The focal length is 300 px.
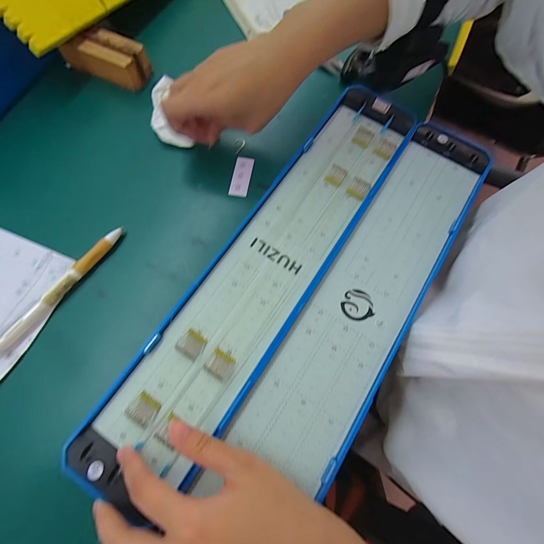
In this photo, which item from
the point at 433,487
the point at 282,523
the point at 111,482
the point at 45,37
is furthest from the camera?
the point at 45,37

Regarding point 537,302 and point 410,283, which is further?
point 410,283

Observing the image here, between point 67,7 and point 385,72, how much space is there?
338 mm

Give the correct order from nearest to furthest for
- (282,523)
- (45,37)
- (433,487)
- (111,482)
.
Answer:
(282,523)
(111,482)
(433,487)
(45,37)

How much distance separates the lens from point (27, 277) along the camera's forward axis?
0.877 feet

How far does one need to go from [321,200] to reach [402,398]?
0.715ft

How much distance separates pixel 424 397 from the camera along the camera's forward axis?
276 millimetres

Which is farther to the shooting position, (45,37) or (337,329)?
(45,37)

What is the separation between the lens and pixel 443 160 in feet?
1.06

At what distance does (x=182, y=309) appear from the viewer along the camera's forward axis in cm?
26.0

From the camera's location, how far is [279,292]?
26.8 centimetres

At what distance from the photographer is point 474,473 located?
0.698ft

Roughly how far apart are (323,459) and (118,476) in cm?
15.0

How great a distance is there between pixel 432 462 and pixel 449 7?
39.0 centimetres

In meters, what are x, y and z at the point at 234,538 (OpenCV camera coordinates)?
(-0.022, 0.152, 0.166)

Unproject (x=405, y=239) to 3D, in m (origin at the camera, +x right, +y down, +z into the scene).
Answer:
(0.130, -0.032, 0.288)

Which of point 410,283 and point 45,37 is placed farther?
point 45,37

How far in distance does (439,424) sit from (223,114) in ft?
1.10

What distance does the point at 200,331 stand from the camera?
25.2cm

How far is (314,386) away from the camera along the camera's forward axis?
0.24 m

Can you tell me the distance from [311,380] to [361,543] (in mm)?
104

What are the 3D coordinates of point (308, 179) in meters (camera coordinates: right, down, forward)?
(0.038, -0.096, 0.312)

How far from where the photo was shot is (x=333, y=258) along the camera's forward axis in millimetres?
279
